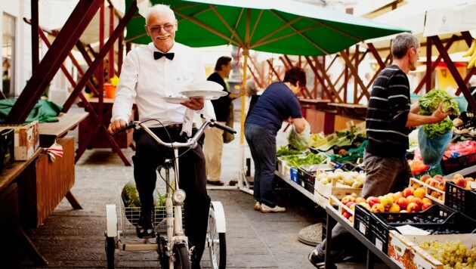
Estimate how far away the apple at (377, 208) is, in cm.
457.4
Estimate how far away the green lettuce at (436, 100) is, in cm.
524.2
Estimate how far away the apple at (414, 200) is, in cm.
467.6
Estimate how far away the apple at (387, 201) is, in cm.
460.9
